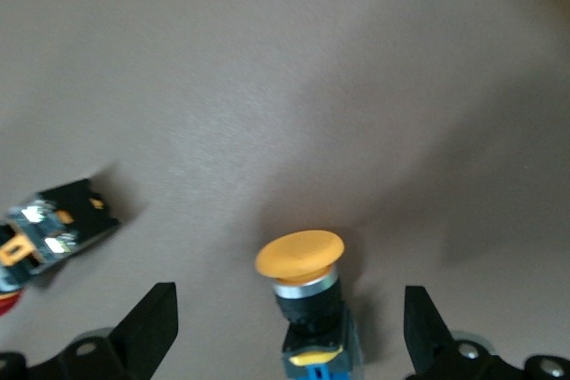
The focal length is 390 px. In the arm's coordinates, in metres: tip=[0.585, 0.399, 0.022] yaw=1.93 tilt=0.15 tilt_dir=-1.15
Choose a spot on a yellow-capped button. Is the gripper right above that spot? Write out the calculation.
Yellow-capped button: pixel (300, 258)
Spot straight below the gripper: (295, 295)
Gap right in the image ≈ 0.003 m
Gap up in the image ≈ 0.016 m
Image right, in the arm's axes = (cos(yaw), sin(yaw)) = (cos(1.93), sin(1.93)) = (-0.352, 0.936)
Image up, in the arm's axes = (-sin(yaw), cos(yaw)) = (-0.936, -0.352)
Move = gap right × image right + gap up × image up = 0.003 × (-0.352, 0.936) + 0.016 × (-0.936, -0.352) = (-0.016, -0.003) m
Target = tip + move = (0.585, 0.399) + (-0.016, -0.003) = (0.569, 0.396) m
Length of the move = √((-0.016)² + (-0.003)²) = 0.016 m
Lined up (within 0.02 m)? 0.016 < 0.02, so yes
